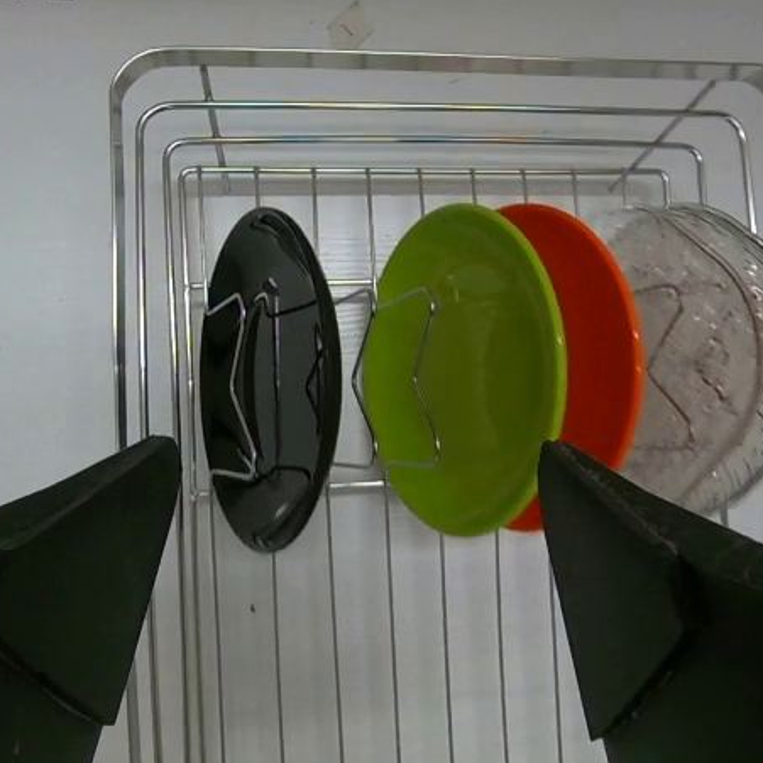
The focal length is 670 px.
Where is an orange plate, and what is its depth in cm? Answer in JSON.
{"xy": [606, 357], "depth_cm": 25.6}
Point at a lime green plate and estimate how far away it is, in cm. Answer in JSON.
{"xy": [494, 357], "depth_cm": 27.6}
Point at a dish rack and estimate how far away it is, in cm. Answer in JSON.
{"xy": [381, 648], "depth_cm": 37.0}
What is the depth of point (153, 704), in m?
0.351
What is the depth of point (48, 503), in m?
0.103
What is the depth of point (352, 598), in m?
0.370
